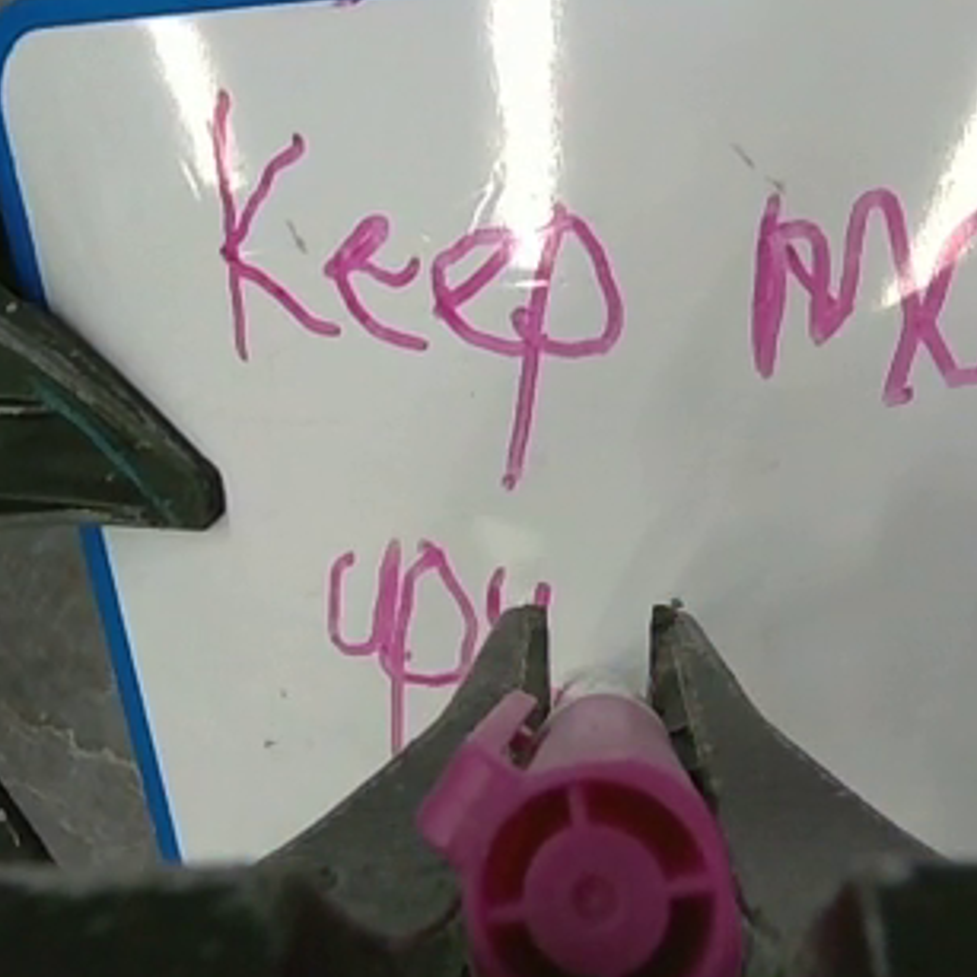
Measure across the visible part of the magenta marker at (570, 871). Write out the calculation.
Actual size: about 1.6 cm
Opposite edges: (467, 913), (712, 816)
Size in the image = sqrt((712 - 467)^2 + (913 - 816)^2) = 264 px
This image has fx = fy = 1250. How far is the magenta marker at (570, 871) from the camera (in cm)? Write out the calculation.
Distance from the camera = focal length * actual size / size in the image = 1250 * 1.6 / 264 = 7.6 cm
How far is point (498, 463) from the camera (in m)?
0.211
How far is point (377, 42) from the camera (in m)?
0.194
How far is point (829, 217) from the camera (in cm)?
17.1
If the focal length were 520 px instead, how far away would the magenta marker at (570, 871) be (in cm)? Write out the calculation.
Distance from the camera = focal length * actual size / size in the image = 520 * 1.6 / 264 = 3.2 cm
